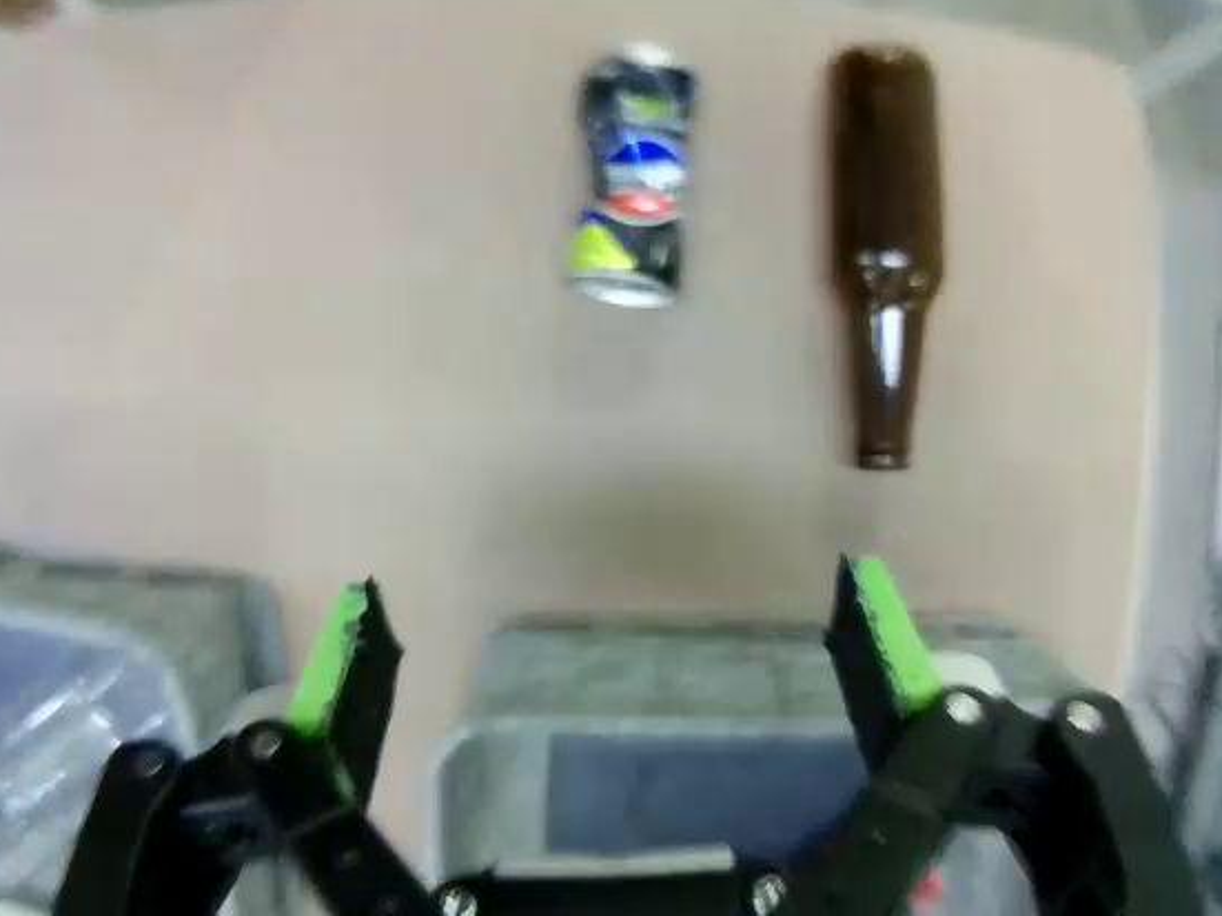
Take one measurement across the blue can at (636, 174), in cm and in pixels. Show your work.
Physical span ~ 4.3 cm
Opposite edges: (588, 171), (688, 178)
Apparent span = sqrt((688 - 588)**2 + (178 - 171)**2) = 100 px
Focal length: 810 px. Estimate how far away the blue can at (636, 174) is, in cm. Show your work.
Depth = focal length * physical span / apparent span = 810 * 4.3 / 100 = 34.8 cm
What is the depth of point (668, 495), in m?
0.371
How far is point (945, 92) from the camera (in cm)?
37.0
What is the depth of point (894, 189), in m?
0.325
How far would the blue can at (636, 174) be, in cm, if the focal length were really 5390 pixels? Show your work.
Depth = focal length * physical span / apparent span = 5390 * 4.3 / 100 = 231.8 cm
